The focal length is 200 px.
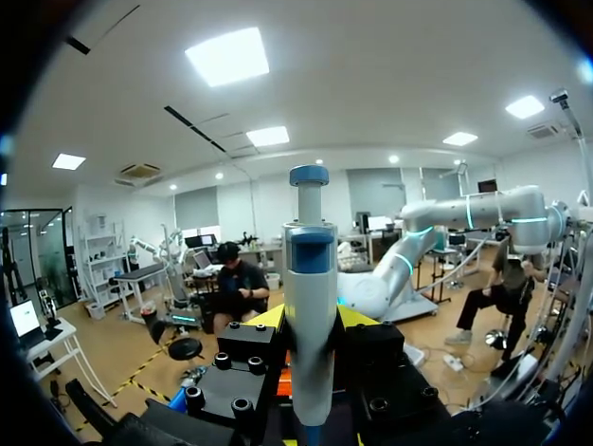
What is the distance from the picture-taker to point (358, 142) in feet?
11.875

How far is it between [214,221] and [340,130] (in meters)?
4.226

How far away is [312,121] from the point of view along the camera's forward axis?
266.9 cm

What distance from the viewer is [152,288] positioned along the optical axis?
4033mm

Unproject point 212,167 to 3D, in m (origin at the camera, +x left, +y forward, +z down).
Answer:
(1.714, 3.747, -1.134)

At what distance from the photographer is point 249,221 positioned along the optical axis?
540.7cm

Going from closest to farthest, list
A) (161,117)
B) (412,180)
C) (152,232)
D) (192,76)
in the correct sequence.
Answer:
(192,76), (161,117), (152,232), (412,180)

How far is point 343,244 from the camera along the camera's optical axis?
8.099 ft

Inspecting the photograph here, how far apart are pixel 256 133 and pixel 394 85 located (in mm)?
2006

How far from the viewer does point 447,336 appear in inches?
52.41

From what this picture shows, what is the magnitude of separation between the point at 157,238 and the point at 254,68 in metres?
5.267

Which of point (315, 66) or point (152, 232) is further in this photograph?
point (152, 232)

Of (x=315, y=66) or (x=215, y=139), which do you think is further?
(x=215, y=139)

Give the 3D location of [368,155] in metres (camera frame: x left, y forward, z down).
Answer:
(-1.600, 4.125, -1.535)

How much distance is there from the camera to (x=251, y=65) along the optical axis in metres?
1.256

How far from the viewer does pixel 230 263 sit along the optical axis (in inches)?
73.56

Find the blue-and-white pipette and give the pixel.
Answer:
(311, 306)

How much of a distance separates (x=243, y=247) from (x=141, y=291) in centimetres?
291.8
